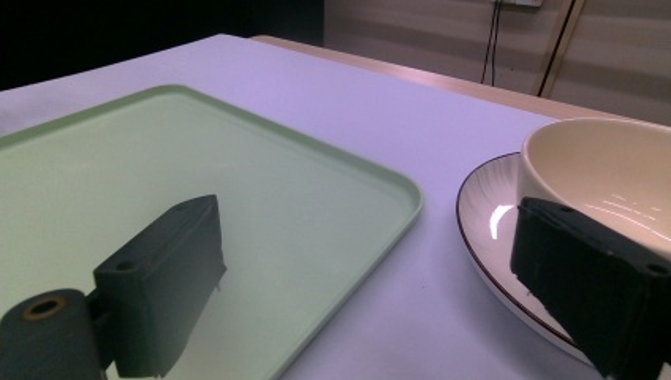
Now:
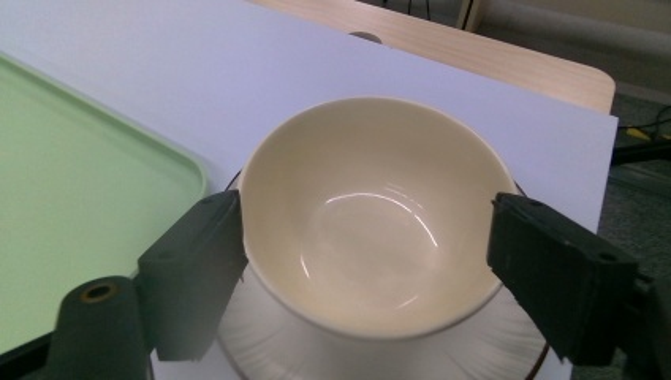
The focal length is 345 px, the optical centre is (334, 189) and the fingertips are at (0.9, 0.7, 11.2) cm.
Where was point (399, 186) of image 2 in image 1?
[630, 199]
